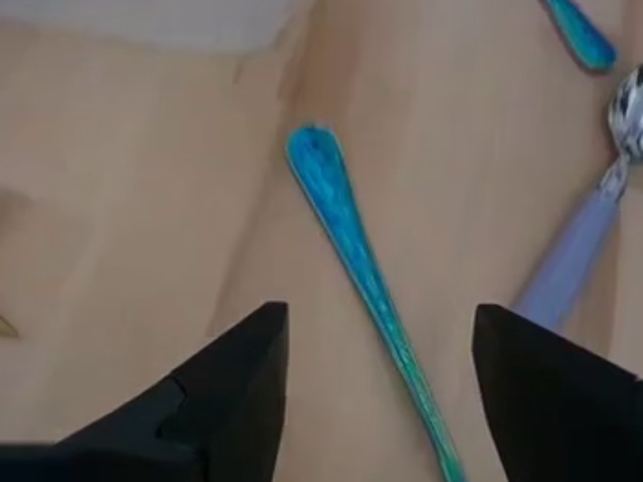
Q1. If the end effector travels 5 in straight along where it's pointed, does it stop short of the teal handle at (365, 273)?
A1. nope

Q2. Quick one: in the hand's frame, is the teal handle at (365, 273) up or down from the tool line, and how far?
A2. down: 1.1 in

